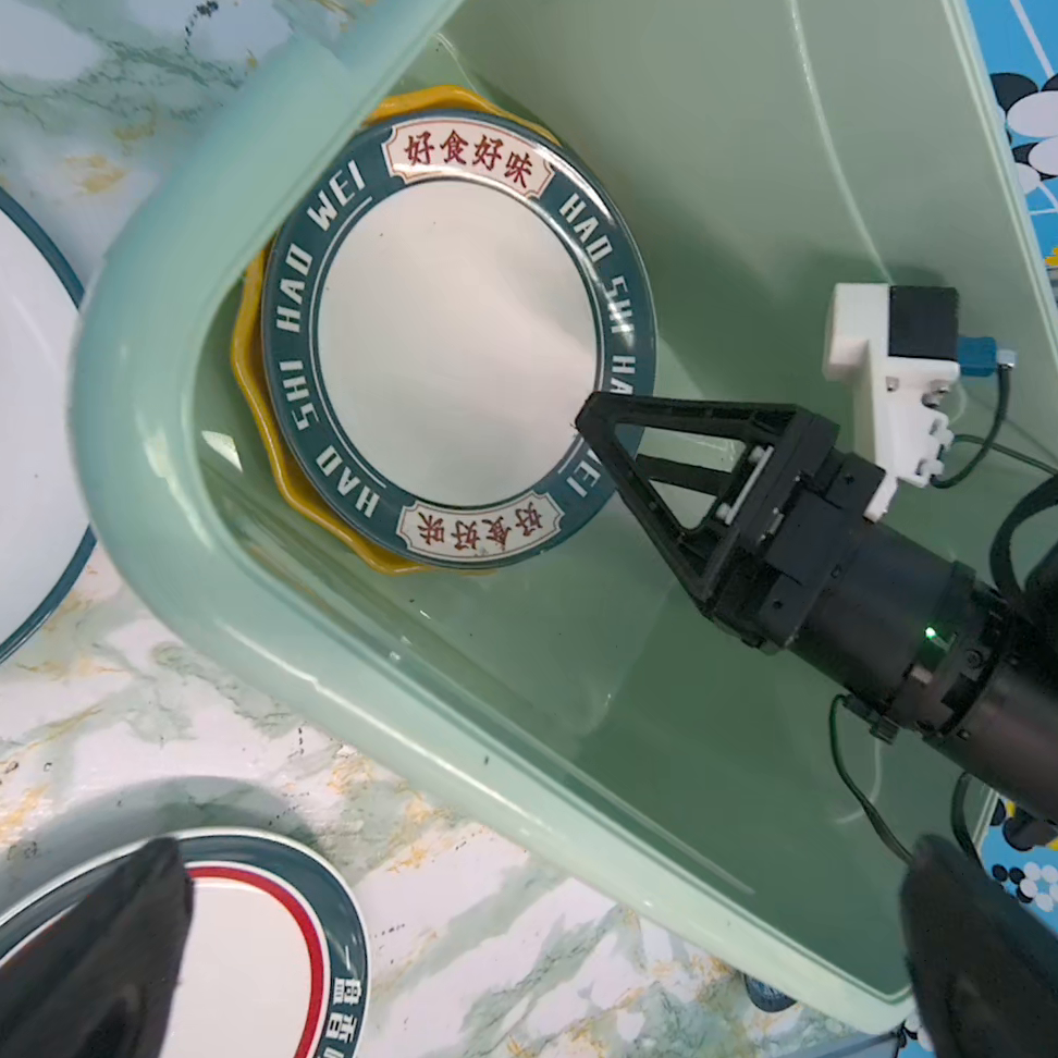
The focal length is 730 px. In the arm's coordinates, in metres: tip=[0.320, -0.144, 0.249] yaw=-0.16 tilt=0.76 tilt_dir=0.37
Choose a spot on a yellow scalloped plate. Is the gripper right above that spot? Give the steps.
Yellow scalloped plate: at (295, 482)
Going straight down, the gripper lands at: (376, 748)
Offset right in the picture ≈ 0.056 m, ignoring height (the point only appears left of the landing spot because of the viewpoint)
Offset up in the picture ≈ 0.020 m
Picture right, in the arm's axes = (cos(yaw), sin(yaw)) = (cos(-0.16), sin(-0.16)) = (0.987, -0.159)
Picture up, in the arm's axes = (-sin(yaw), cos(yaw)) = (0.159, 0.987)
Move = offset right × picture right + offset up × picture up = 0.056 × (0.987, -0.159) + 0.020 × (0.159, 0.987) = (0.058, 0.011) m
Goal = tip + move = (0.320, -0.144) + (0.058, 0.011) = (0.378, -0.133) m
Length of the move = √(0.058² + 0.011²) = 0.059 m
Lined up (within 0.02 m)? 0.059 ≥ 0.02, so no
